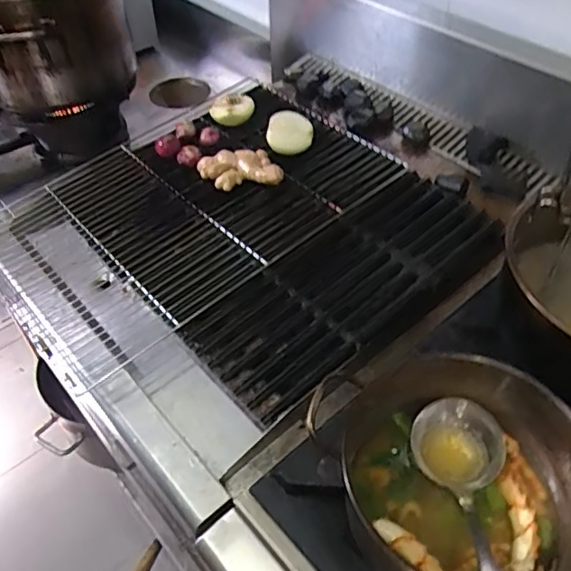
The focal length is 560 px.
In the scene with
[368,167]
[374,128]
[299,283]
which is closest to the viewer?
[299,283]

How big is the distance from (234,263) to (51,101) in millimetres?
570

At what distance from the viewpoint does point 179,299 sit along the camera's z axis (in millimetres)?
755

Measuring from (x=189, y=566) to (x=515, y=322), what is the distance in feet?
2.966

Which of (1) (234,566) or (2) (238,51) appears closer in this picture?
(1) (234,566)

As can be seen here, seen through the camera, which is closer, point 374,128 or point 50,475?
point 374,128

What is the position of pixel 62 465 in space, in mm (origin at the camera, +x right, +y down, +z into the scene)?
(-576, 464, 1429)

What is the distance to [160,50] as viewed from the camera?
148.0 cm

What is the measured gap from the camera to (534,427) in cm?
54.7

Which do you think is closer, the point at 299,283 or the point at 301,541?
the point at 301,541

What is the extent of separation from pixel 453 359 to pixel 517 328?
162 millimetres

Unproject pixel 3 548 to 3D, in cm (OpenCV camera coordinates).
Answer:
(-69.5, 64.8, 136.0)

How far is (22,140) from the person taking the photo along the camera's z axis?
1.185 m

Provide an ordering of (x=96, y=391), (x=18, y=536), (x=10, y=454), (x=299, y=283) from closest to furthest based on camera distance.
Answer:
(x=96, y=391) → (x=299, y=283) → (x=18, y=536) → (x=10, y=454)

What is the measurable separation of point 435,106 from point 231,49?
700mm

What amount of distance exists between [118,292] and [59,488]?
0.866m

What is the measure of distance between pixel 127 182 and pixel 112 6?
0.408 metres

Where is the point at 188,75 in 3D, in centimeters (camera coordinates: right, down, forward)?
(-27.3, -58.8, 154.3)

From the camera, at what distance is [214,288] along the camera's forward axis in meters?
0.767

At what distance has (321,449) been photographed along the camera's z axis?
2.018 feet

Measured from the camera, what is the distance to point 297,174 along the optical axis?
0.910 metres

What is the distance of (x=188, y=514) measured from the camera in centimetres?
60.4

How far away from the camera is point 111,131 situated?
1240mm
